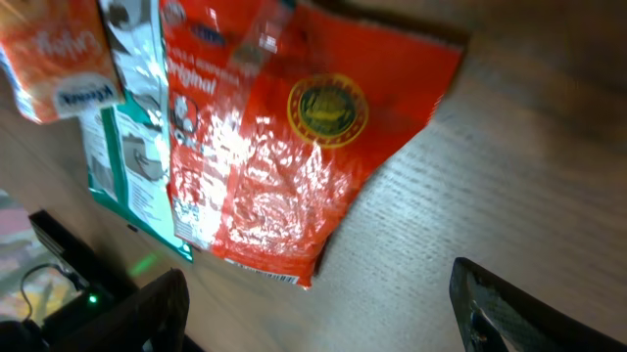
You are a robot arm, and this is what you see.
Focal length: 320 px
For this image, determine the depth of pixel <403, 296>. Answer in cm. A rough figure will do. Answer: 18 cm or so.
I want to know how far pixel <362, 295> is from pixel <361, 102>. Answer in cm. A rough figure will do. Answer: They're about 13 cm apart.
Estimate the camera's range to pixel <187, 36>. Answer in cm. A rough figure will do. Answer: Close to 12 cm.
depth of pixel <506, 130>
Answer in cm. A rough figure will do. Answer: Roughly 12 cm from the viewpoint.
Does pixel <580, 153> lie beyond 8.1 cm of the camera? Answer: yes
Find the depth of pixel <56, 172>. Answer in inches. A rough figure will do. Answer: Maybe 16 in.
